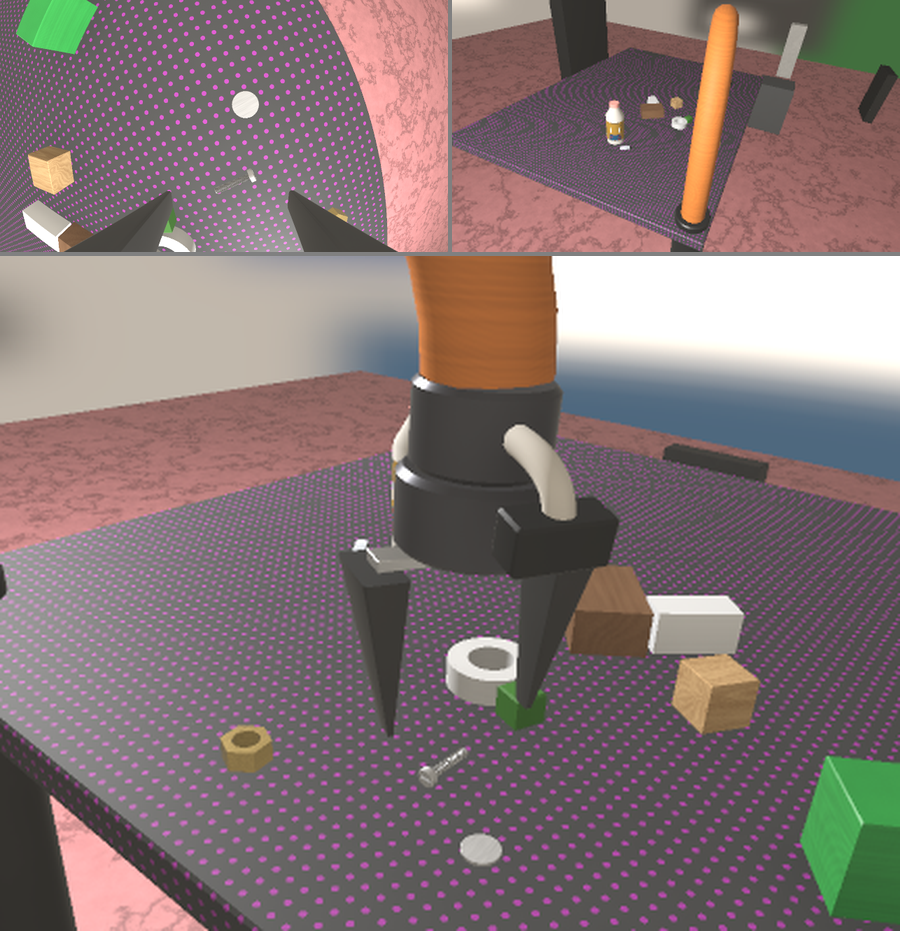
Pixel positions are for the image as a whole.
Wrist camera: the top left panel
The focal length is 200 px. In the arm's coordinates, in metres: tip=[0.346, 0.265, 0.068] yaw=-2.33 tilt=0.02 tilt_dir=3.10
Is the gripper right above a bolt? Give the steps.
Bolt: at (236, 181)
Going straight down, the gripper lands at: (229, 177)
Offset right in the picture ≈ 0.006 m
Offset up in the picture ≈ 0.000 m
Picture right, in the arm's axes = (cos(yaw), sin(yaw)) = (cos(-2.33), sin(-2.33)) = (-0.688, -0.725)
Picture up, in the arm's axes = (-sin(yaw), cos(yaw)) = (0.725, -0.688)
Move = offset right · picture right + offset up · picture up = 0.006 · (-0.688, -0.725) + 0.000 · (0.725, -0.688) = (-0.004, -0.004) m
Goal = tip + move = (0.346, 0.265) + (-0.004, -0.004) = (0.342, 0.261) m
Length of the move = √((-0.004)² + (-0.004)²) = 0.006 m
Lined up (within 0.02 m)? 0.006 < 0.02, so yes
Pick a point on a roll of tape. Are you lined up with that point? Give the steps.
Roll of tape: at (178, 241)
Going straight down, the gripper lands at: (229, 177)
Offset right in the picture ≈ -0.047 m
Offset up in the picture ≈ -0.057 m
Picture right, in the arm's axes = (cos(yaw), sin(yaw)) = (cos(-2.33), sin(-2.33)) = (-0.688, -0.725)
Picture up, in the arm's axes = (-sin(yaw), cos(yaw)) = (0.725, -0.688)
Move = offset right · picture right + offset up · picture up = -0.047 · (-0.688, -0.725) + (-0.057) · (0.725, -0.688) = (-0.009, 0.073) m
Goal = tip + move = (0.346, 0.265) + (-0.009, 0.073) = (0.337, 0.338) m
Length of the move = √((-0.009)² + 0.073²) = 0.074 m
Lined up (within 0.02 m)? 0.074 ≥ 0.02, so no
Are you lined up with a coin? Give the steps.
Coin: at (245, 104)
Going straight down, the gripper lands at: (229, 177)
Offset right in the picture ≈ 0.013 m
Offset up in the picture ≈ 0.062 m
Picture right, in the arm's axes = (cos(yaw), sin(yaw)) = (cos(-2.33), sin(-2.33)) = (-0.688, -0.725)
Picture up, in the arm's axes = (-sin(yaw), cos(yaw)) = (0.725, -0.688)
Move = offset right · picture right + offset up · picture up = 0.013 · (-0.688, -0.725) + 0.062 · (0.725, -0.688) = (0.036, -0.052) m
Goal = tip + move = (0.346, 0.265) + (0.036, -0.052) = (0.382, 0.213) m
Length of the move = √(0.036² + (-0.052)²) = 0.063 m
Lined up (within 0.02 m)? 0.063 ≥ 0.02, so no
